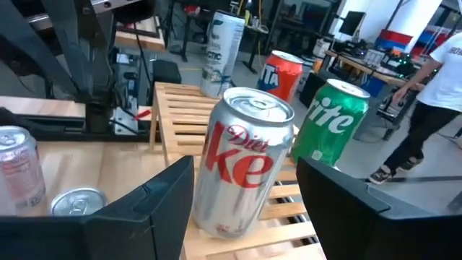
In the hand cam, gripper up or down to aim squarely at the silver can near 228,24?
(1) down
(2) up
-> (2) up
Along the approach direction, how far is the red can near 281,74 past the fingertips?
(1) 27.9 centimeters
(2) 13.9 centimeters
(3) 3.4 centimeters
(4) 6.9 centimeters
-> (1) 27.9 centimeters
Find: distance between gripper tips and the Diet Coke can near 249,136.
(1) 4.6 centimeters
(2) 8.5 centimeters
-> (1) 4.6 centimeters
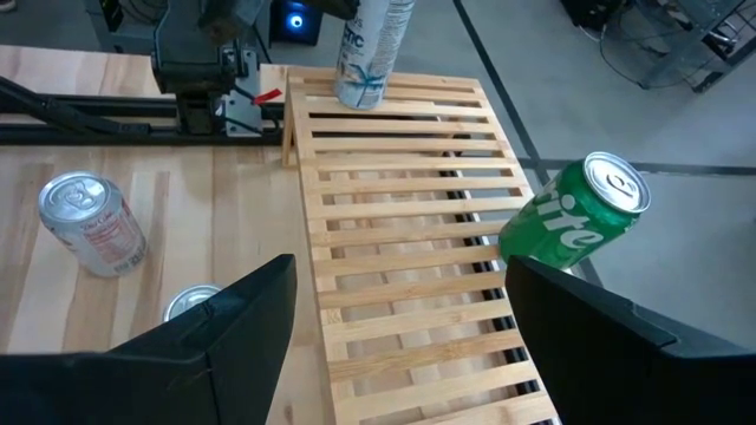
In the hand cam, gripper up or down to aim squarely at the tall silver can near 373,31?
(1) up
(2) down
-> (1) up
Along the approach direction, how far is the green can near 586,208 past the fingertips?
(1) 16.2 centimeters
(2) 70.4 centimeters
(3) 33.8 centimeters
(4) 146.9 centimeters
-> (1) 16.2 centimeters
